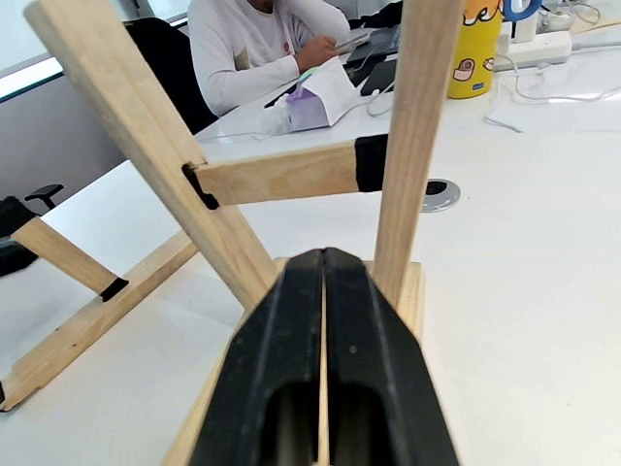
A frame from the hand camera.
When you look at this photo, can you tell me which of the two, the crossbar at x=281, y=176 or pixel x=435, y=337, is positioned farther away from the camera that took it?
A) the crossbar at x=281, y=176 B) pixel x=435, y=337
B
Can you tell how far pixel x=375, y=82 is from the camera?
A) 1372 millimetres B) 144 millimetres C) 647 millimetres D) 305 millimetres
C
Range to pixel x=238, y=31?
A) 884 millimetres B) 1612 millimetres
A
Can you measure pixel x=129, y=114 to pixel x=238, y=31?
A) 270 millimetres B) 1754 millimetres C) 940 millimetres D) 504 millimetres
C
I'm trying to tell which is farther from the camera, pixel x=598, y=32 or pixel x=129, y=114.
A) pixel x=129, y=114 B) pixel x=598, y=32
B
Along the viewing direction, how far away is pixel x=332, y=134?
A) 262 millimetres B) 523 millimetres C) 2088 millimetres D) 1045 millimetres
B
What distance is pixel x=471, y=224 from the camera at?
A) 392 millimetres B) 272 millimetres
B
